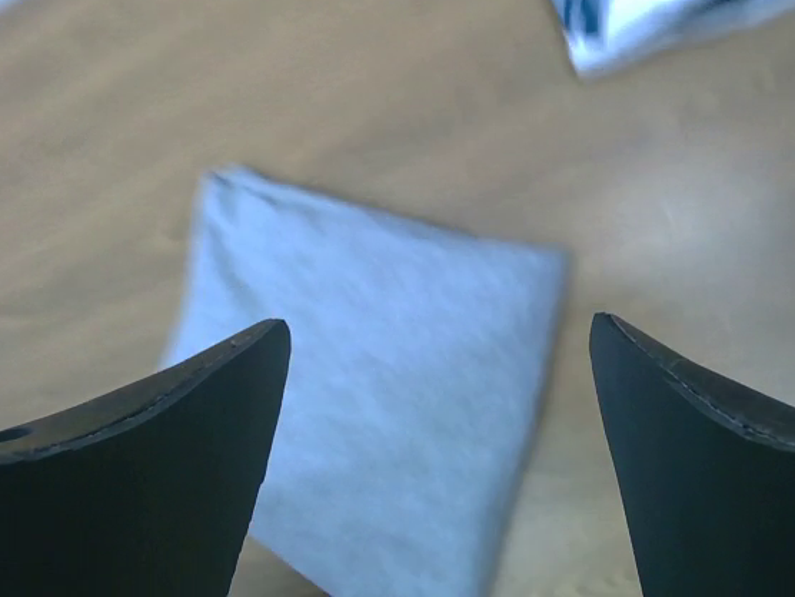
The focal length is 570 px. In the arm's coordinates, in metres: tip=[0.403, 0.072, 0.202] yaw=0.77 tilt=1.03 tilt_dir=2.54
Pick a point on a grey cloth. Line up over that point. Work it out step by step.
Grey cloth: at (423, 324)
Where the gripper would land: (549, 328)
Error right in the image: about -0.074 m
Error up in the image: about 0.003 m
Image right, in the arm's axes = (cos(yaw), sin(yaw)) = (cos(0.77), sin(0.77)) = (0.718, 0.696)
Image up, in the arm's axes = (-sin(yaw), cos(yaw)) = (-0.696, 0.718)
Move = error right * image right + error up * image up = -0.074 * (0.718, 0.696) + 0.003 * (-0.696, 0.718) = (-0.055, -0.049) m
Goal = tip + move = (0.403, 0.072) + (-0.055, -0.049) = (0.348, 0.023) m
Length of the move = sqrt((-0.055)^2 + (-0.049)^2) = 0.074 m
Lined up before moving (within 0.02 m)? 0.074 >= 0.02, so no
